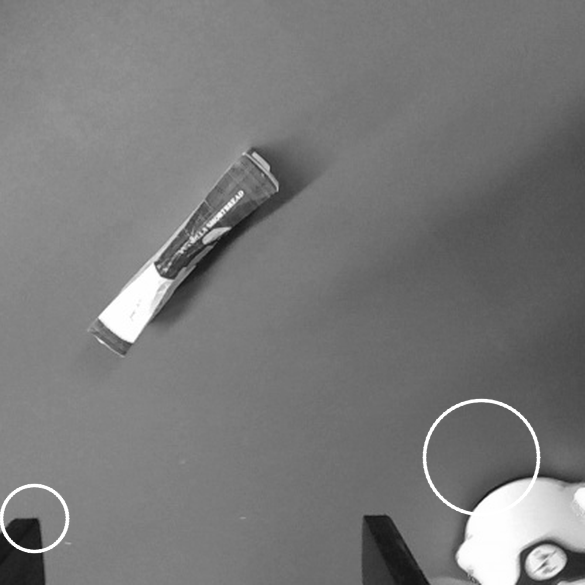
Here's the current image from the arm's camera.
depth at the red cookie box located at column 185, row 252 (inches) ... 17.9
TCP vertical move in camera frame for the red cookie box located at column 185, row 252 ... up
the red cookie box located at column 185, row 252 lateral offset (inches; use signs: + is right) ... -1.2
